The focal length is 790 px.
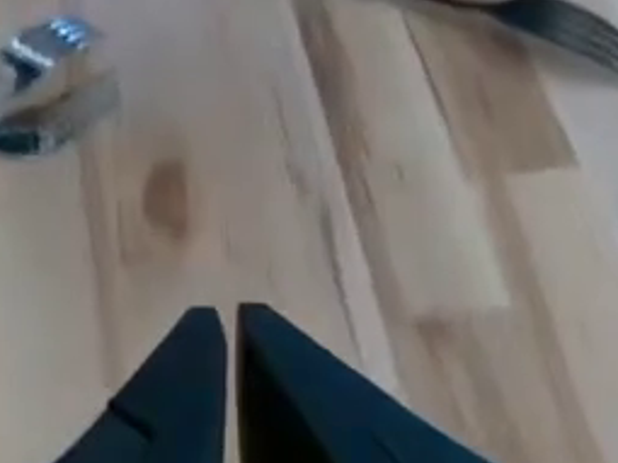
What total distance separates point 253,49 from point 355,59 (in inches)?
1.63

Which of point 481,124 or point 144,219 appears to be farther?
point 481,124

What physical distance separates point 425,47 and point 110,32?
0.131 m

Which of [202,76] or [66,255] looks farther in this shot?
[202,76]

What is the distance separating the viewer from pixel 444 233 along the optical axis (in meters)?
0.294

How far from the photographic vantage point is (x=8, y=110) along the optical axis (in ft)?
0.977

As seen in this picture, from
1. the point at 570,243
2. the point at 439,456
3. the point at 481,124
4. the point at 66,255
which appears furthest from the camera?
the point at 481,124

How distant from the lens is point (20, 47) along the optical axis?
0.313 metres

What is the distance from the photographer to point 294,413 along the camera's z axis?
74 mm

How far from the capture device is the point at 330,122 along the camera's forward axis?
31.2cm

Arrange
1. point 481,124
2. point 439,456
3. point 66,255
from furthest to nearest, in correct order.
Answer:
point 481,124, point 66,255, point 439,456

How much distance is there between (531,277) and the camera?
0.950 feet

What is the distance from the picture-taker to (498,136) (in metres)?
0.317

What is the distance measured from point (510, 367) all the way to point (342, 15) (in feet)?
0.520

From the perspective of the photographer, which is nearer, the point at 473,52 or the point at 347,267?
the point at 347,267

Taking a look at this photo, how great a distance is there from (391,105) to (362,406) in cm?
25.3

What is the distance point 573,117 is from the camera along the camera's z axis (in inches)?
12.78

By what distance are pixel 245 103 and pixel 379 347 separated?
0.109 m

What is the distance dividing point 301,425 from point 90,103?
0.843 ft

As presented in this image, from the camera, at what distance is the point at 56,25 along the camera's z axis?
12.64 inches

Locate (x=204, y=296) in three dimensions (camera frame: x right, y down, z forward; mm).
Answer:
(-36, 23, 271)

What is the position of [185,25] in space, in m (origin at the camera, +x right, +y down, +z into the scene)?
(-0.052, -0.088, 0.328)

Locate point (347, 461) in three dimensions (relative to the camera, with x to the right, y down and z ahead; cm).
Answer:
(0.3, 1.9, 6.6)
